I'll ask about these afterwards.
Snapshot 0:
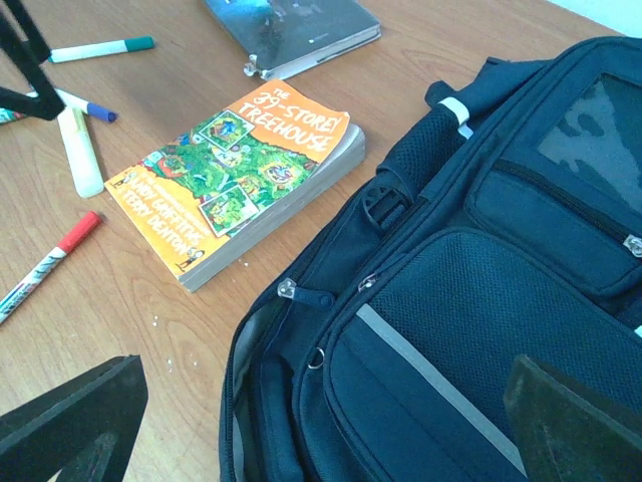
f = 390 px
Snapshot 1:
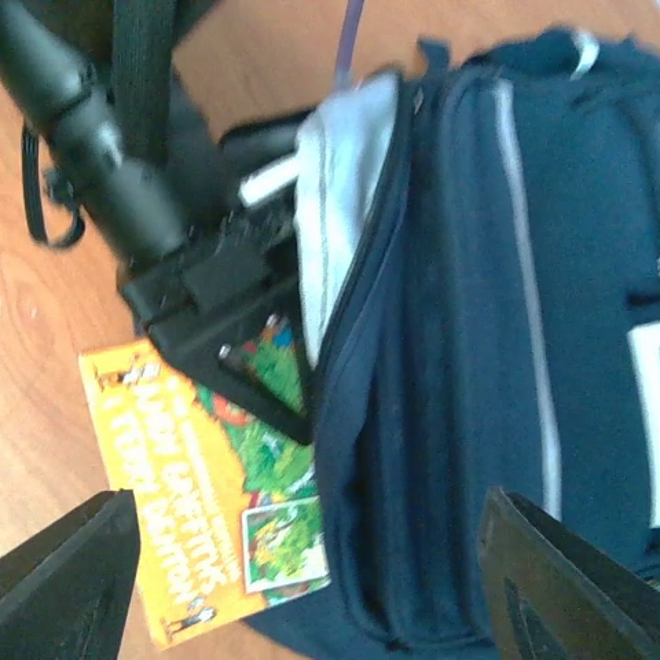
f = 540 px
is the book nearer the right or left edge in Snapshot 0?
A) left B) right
A
